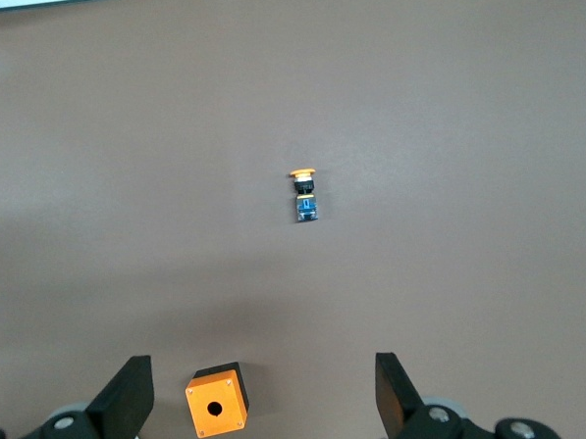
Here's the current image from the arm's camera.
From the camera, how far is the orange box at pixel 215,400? Estimated at 54.6 centimetres.
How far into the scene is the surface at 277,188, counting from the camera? Around 59.8 centimetres.
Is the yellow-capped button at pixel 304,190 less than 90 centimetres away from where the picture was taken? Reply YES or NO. YES
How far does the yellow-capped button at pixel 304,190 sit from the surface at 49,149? Around 41.5 centimetres, point to point.
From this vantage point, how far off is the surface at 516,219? The depth is 59.5 centimetres.
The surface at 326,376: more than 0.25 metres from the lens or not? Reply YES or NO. YES
